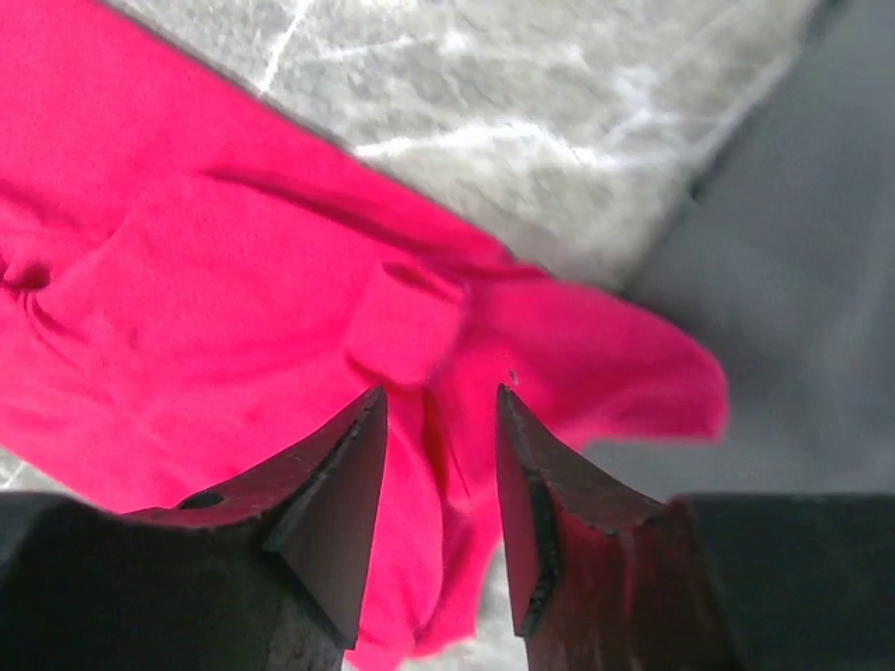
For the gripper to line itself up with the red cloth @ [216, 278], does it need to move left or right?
left

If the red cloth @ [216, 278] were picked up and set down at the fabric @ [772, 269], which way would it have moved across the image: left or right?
right

